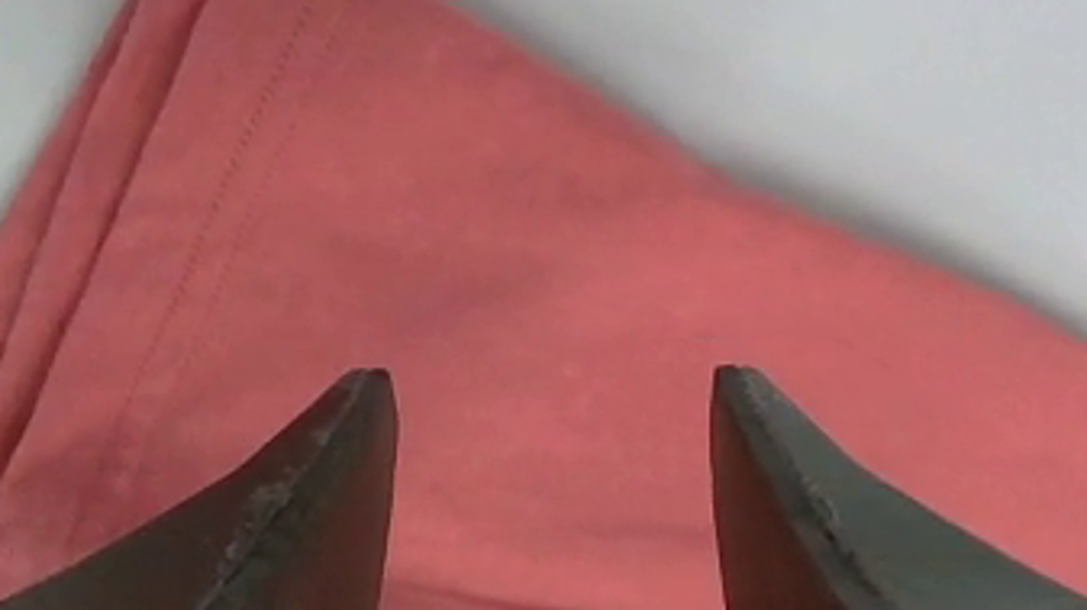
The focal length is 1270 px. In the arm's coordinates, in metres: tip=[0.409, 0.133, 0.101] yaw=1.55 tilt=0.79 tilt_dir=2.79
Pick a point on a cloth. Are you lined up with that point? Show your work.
Cloth: at (304, 175)
Spot straight below the gripper: (389, 244)
Error right in the image ~ -0.015 m
Error up in the image ~ 0.014 m
Image right, in the arm's axes = (cos(yaw), sin(yaw)) = (cos(1.55), sin(1.55)) = (0.021, 1.000)
Image up, in the arm's axes = (-sin(yaw), cos(yaw)) = (-1.000, 0.021)
Move = error right * image right + error up * image up = -0.015 * (0.021, 1.000) + 0.014 * (-1.000, 0.021) = (-0.014, -0.015) m
New position = tip + move = (0.409, 0.133) + (-0.014, -0.015) = (0.395, 0.118) m
Distance to move = sqrt((-0.014)**2 + (-0.015)**2) = 0.021 m
Lined up (within 0.02 m)? 0.021 >= 0.02, so no
